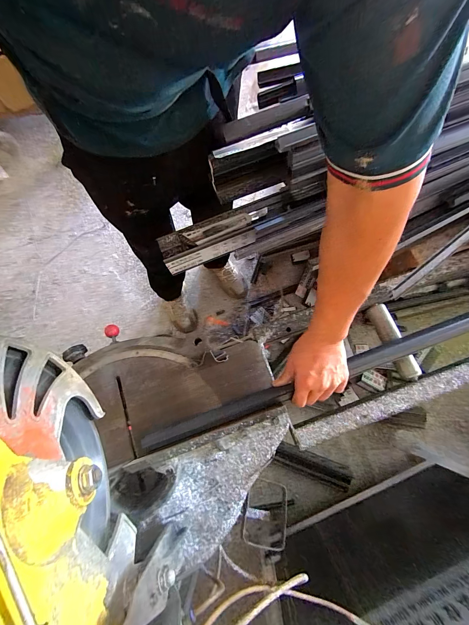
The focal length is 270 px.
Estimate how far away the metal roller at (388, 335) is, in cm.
54.4
